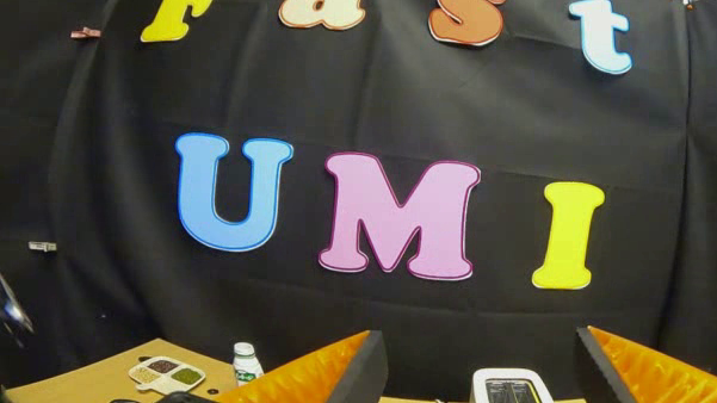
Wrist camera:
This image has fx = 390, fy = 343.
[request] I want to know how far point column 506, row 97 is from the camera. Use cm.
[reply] Around 93.7 centimeters.
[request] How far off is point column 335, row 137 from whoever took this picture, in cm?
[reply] That's 98.8 centimeters.
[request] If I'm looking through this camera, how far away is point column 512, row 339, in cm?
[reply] Estimated at 90.1 centimeters.
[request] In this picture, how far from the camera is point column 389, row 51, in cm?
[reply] Approximately 98.6 centimeters.
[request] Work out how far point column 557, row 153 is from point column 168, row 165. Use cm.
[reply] About 108.0 centimeters, straight-line.
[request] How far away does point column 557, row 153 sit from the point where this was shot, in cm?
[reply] Roughly 90.6 centimeters from the viewpoint.
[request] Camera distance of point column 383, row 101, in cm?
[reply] Estimated at 97.9 centimeters.
